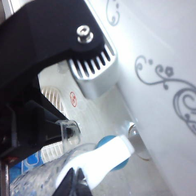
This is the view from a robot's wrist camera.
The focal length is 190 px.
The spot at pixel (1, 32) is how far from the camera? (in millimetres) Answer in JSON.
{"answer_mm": 107}

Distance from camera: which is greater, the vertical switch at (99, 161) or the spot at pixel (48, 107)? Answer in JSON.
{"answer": "spot at pixel (48, 107)"}

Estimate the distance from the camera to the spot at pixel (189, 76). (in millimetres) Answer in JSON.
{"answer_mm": 76}

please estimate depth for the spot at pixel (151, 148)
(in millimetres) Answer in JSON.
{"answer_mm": 104}

